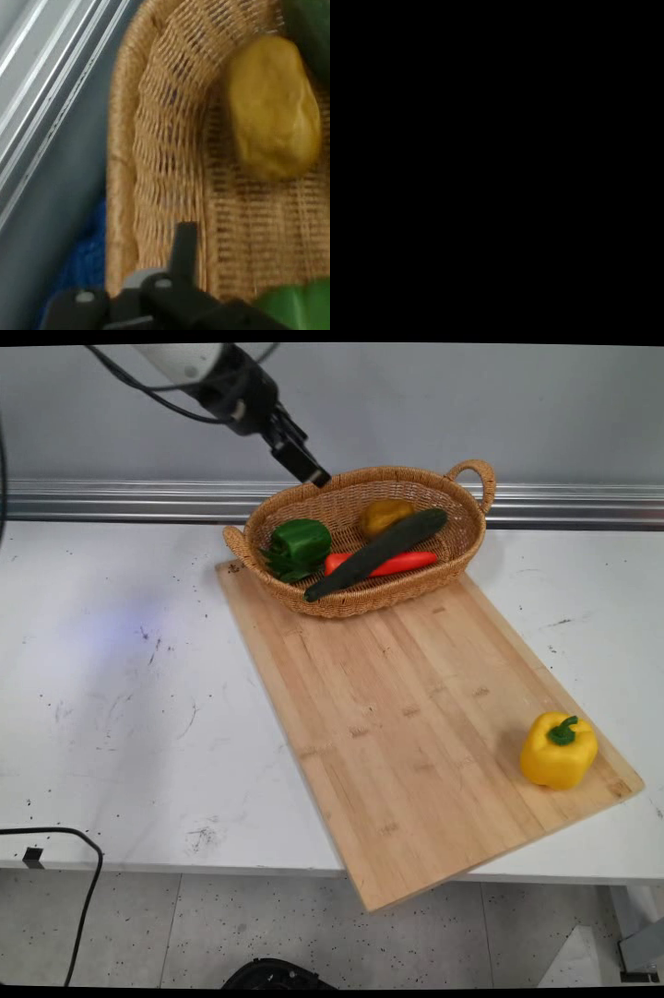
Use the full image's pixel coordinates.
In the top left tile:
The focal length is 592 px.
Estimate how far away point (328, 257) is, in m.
0.35
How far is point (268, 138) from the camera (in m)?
0.34
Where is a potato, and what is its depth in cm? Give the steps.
Location: (274, 120)
Edges: (257, 39), (288, 177)
Span in the image = sqrt((288 - 257)**2 + (177 - 39)**2) = 141 px
Real span ~ 8.8 cm
Distance = focal length * real span / span in the image = 592 * 8.8 / 141 = 36.9 cm
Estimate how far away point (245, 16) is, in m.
0.41
